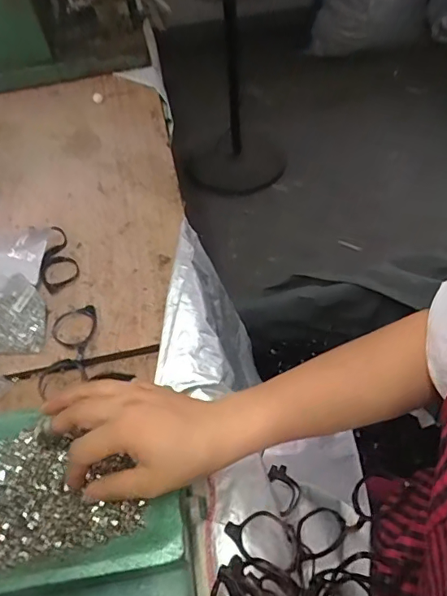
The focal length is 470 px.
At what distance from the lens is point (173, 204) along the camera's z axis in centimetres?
95.1

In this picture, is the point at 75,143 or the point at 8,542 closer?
the point at 8,542

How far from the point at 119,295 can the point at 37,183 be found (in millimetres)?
462

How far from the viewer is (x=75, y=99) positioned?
1460 millimetres

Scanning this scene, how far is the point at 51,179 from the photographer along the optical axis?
1018 mm

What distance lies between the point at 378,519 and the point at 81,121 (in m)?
1.24

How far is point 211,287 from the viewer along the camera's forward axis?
2.450ft

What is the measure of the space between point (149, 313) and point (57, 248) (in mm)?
244

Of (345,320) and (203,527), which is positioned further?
(345,320)

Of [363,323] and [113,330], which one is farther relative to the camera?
[363,323]

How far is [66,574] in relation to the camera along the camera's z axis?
1.183 feet

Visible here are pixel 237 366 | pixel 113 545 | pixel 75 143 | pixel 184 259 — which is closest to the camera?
pixel 113 545

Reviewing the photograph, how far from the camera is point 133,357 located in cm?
60.1

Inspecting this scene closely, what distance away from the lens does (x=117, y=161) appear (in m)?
1.16

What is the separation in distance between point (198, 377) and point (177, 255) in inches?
9.81

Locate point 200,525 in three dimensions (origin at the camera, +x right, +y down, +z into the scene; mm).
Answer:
(-21, 209, 431)

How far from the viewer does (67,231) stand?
0.83m

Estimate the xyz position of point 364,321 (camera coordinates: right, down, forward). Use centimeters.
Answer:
(49.6, 8.1, 165.1)

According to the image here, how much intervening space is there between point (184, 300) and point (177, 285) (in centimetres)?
3.0

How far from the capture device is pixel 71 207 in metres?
0.93

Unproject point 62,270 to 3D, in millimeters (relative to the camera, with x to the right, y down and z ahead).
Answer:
(-256, -43, 744)

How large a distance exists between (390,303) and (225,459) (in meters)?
1.44

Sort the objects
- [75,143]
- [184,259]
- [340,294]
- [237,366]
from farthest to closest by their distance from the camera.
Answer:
[340,294] > [75,143] > [237,366] > [184,259]
